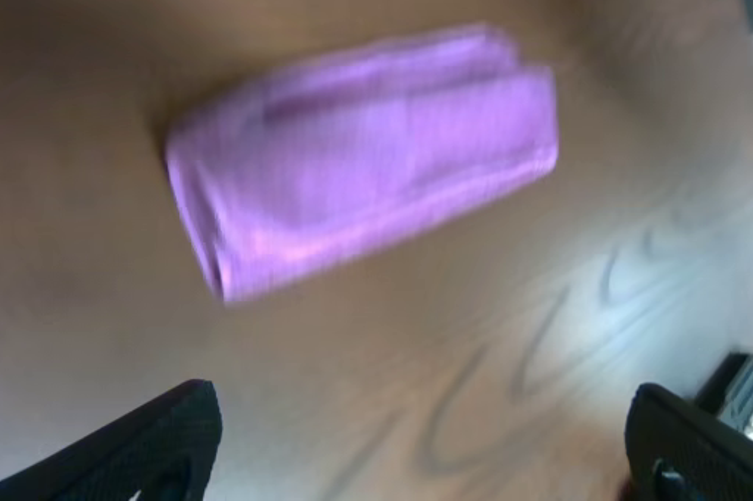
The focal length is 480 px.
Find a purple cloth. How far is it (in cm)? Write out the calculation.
Location: (358, 147)
Opposite edges: (332, 55), (401, 238)
Size in pixels = sqrt((401 - 332)^2 + (238 - 55)^2) = 196 px
True size: about 13.1 cm
Depth = focal length * true size / size in pixels = 480 * 13.1 / 196 = 32.1 cm
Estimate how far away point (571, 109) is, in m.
0.461
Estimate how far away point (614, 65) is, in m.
0.514
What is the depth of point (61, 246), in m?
0.223
